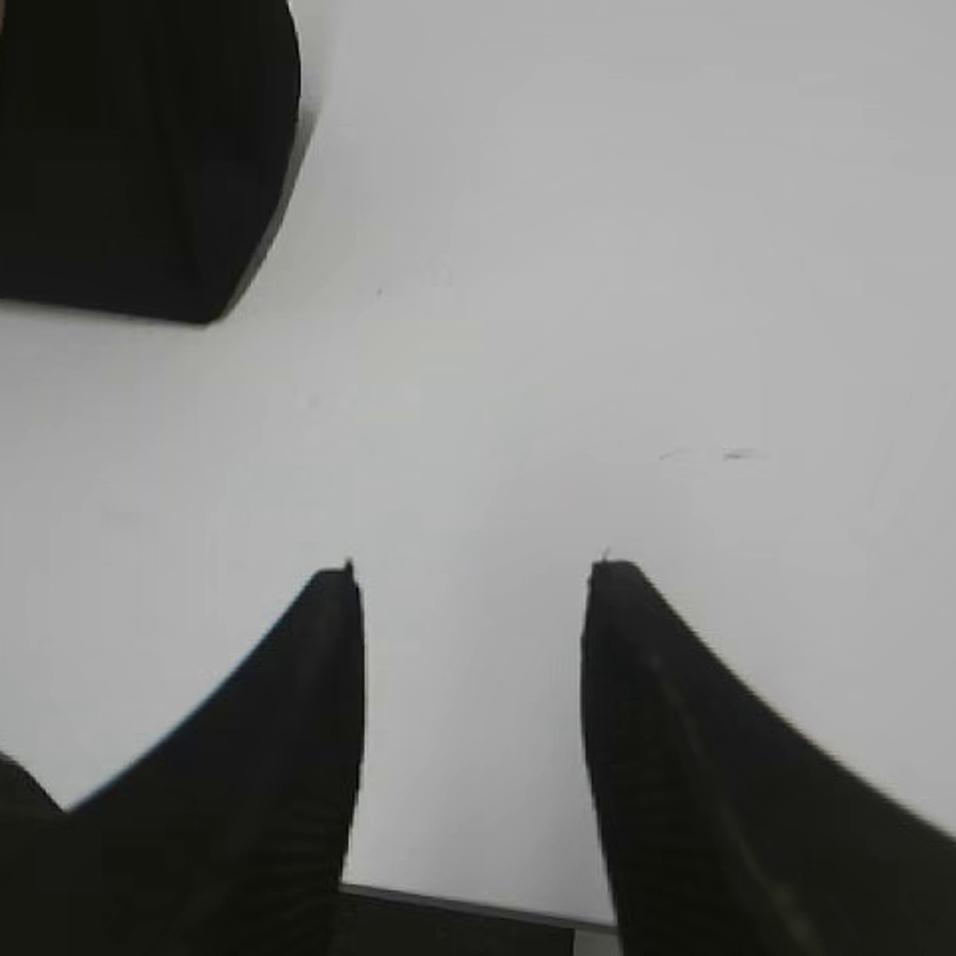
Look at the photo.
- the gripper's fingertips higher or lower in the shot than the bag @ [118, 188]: lower
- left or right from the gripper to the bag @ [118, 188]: left
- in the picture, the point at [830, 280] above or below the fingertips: above
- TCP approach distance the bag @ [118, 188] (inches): 10.5
